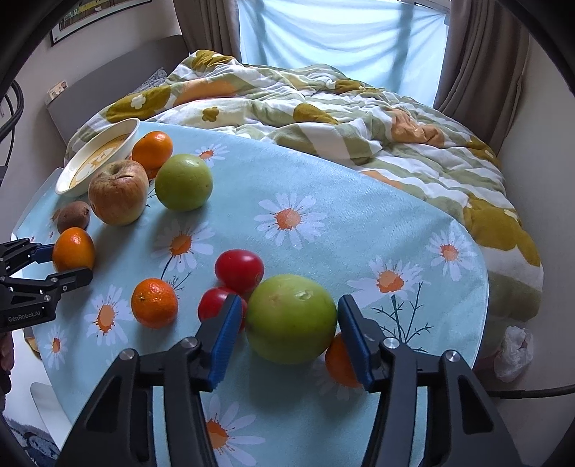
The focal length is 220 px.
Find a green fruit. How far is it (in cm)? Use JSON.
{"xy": [292, 315], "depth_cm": 10.0}
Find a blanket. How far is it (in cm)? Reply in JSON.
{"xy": [380, 133], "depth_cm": 55.2}
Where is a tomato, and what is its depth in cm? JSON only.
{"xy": [238, 268], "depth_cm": 14.0}
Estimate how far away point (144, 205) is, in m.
0.193
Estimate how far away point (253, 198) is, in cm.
20.4
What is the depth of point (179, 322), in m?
0.143
